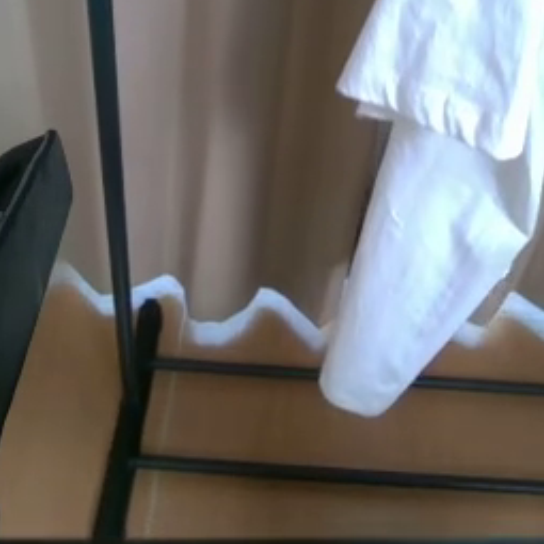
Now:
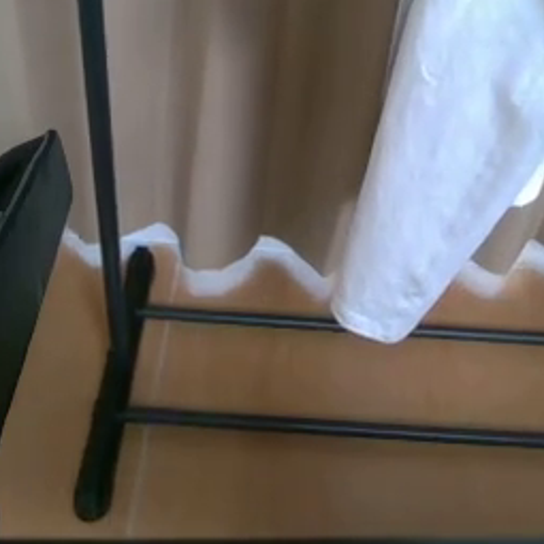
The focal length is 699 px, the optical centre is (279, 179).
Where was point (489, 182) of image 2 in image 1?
[450, 301]
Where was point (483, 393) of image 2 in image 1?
[463, 441]
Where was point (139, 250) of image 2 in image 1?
[149, 302]
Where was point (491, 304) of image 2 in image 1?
[473, 353]
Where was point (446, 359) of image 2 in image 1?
[431, 409]
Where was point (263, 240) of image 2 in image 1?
[262, 291]
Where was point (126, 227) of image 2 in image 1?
[137, 278]
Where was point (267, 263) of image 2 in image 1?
[266, 313]
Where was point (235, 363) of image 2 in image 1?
[237, 412]
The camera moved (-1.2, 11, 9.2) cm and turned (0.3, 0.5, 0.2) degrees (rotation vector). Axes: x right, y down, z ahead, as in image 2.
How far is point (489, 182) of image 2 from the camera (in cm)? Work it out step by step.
Same point in image 1: (450, 301)
Lens distortion: small
With the camera's turn undone = (450, 301) rotated by (-0.3, -0.5, -0.2) degrees = (444, 304)
Shift in y = 304 - 182 = 122 px
Pixels from centre = 304 - 179 = 125 px
Depth = (focal length * move down - pixels from centre * move ahead) / shift = (699 * 11 - 125 * 9.2) / 122 = (7689 - 1150) / 122 = 6539 / 122 = 53.6 cm
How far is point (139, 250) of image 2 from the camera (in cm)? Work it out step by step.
Same point in image 1: (149, 302)
Lens distortion: small
With the camera's turn undone = (149, 302) rotated by (-0.3, -0.5, -0.2) degrees = (143, 306)
Shift in y = 306 - 250 = 56 px
Pixels from centre = 306 - 179 = 127 px
Depth = (focal length * move down - pixels from centre * move ahead) / shift = (699 * 11 - 127 * 9.2) / 56 = (7689 - 1168.4) / 56 = 6520.6 / 56 = 116.4 cm
